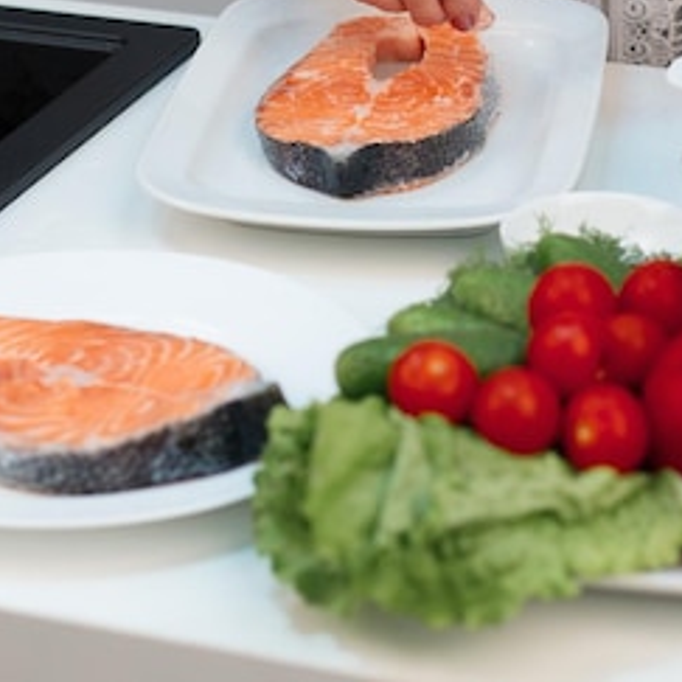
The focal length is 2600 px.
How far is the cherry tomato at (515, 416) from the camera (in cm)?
95.8
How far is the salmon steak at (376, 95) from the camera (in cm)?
136.3
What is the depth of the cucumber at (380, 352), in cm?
100.8
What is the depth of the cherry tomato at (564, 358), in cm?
98.6
